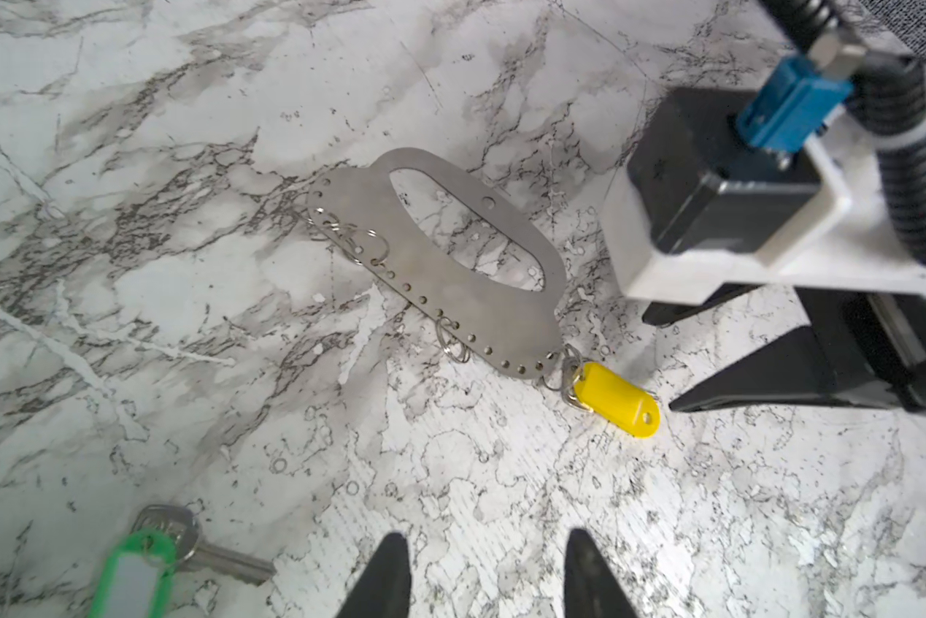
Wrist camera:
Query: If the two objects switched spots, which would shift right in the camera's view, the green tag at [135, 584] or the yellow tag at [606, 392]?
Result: The green tag
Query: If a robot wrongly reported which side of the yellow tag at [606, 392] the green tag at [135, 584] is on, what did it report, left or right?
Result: Right
